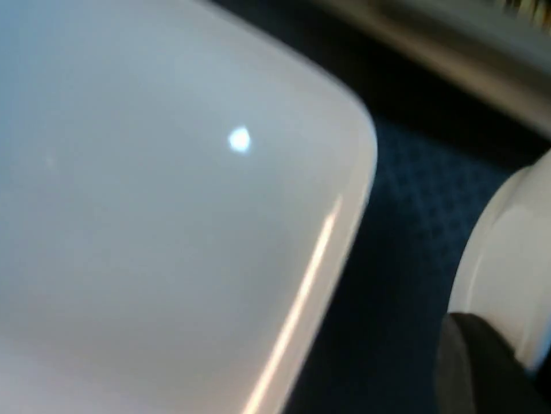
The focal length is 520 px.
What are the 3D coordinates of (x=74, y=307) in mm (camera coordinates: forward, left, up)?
(268, 101, -51)

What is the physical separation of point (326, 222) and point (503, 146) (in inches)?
4.18

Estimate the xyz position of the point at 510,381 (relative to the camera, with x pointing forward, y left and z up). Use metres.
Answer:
(0.080, -0.037, -0.027)

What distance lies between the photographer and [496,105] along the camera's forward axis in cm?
27.7

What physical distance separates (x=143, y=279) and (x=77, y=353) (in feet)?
0.16

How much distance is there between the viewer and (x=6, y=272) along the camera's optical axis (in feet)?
0.87

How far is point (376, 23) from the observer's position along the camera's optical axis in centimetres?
27.2

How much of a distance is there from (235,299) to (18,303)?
0.354ft

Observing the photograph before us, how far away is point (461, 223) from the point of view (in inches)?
10.91

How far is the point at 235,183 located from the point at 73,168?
80 mm

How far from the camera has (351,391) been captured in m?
0.27

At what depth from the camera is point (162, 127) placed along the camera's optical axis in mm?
264

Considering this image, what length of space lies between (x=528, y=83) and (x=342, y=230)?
122 mm

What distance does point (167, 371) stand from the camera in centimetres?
26.9

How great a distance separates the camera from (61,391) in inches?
10.53

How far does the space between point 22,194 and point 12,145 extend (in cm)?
2.5

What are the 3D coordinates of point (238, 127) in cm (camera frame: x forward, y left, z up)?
(26.4, 1.9, 4.0)

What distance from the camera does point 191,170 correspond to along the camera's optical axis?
0.27 m
